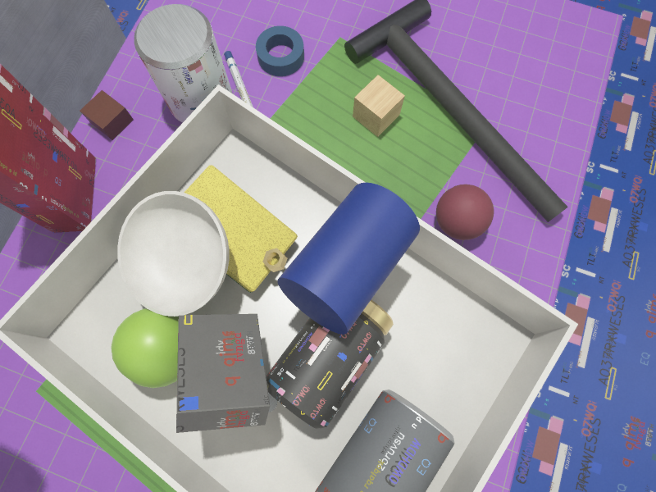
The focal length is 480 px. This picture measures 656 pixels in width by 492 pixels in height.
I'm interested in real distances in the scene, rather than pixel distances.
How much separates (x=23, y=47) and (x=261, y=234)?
26.59 inches

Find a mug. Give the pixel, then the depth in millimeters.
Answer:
(350,257), 364 millimeters

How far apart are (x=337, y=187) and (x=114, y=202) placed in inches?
8.35

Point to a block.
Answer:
(107, 115)

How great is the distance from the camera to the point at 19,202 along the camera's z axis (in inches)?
16.76

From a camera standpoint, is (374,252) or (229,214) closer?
(374,252)

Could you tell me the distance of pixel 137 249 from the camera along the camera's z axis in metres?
0.443

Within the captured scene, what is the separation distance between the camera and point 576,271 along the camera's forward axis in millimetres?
1204

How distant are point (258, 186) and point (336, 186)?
92mm

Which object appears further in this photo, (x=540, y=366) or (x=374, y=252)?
(x=540, y=366)

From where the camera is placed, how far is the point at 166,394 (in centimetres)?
45.8

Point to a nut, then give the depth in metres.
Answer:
(270, 257), 0.461 metres

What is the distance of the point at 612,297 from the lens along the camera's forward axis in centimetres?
118.5

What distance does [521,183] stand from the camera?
1.650 ft

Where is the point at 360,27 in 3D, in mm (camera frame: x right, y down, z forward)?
(40, -267, 582)

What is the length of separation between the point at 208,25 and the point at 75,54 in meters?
0.656

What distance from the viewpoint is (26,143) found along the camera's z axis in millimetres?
402

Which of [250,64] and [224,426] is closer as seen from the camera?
[224,426]

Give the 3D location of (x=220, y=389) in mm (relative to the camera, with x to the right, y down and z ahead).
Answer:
(-80, 107, 354)

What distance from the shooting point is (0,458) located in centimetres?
44.4
